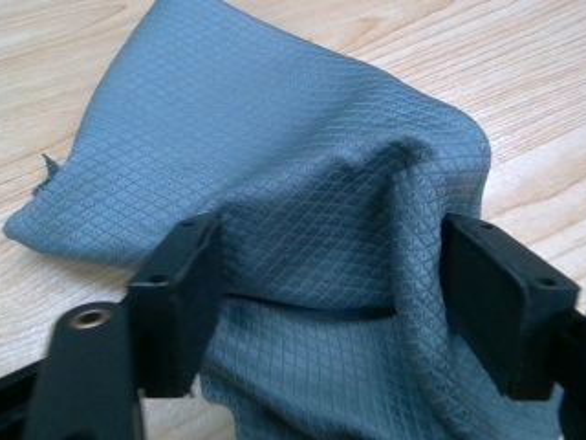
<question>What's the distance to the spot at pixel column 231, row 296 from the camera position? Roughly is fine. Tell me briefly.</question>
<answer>The spot at pixel column 231, row 296 sits about 0.10 meters away.</answer>
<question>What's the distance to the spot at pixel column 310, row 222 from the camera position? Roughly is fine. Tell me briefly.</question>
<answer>The spot at pixel column 310, row 222 sits about 0.09 meters away.</answer>
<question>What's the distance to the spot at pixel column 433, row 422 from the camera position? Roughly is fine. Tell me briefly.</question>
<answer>The spot at pixel column 433, row 422 sits about 0.08 meters away.</answer>
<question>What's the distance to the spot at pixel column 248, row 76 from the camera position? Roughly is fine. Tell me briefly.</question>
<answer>The spot at pixel column 248, row 76 sits about 0.15 meters away.</answer>
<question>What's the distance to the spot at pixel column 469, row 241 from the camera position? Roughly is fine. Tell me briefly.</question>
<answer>The spot at pixel column 469, row 241 sits about 0.08 meters away.</answer>
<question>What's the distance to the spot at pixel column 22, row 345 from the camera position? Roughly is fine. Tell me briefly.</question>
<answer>The spot at pixel column 22, row 345 sits about 0.11 meters away.</answer>
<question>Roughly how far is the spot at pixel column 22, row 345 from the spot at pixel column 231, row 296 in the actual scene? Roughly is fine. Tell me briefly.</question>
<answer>Around 0.06 meters.</answer>
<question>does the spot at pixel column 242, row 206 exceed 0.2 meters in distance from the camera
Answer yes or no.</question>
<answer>no</answer>
